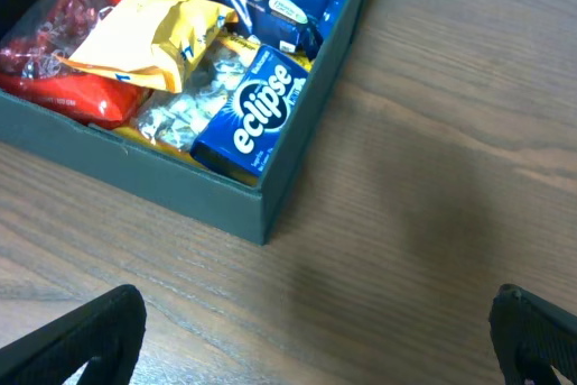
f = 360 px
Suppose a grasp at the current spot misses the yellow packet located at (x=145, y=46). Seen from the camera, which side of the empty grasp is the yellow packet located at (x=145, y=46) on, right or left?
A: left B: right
A: left
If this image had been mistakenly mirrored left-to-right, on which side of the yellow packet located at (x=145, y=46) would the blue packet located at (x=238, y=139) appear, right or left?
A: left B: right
A: left
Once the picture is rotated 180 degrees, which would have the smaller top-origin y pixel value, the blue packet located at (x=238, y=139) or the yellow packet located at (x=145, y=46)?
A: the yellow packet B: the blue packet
B: the blue packet
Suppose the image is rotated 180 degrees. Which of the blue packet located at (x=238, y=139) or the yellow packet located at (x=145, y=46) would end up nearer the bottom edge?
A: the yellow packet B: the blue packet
A: the yellow packet
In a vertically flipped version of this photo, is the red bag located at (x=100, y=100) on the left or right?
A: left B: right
A: left
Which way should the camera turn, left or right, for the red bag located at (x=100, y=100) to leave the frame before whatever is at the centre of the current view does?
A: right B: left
A: right
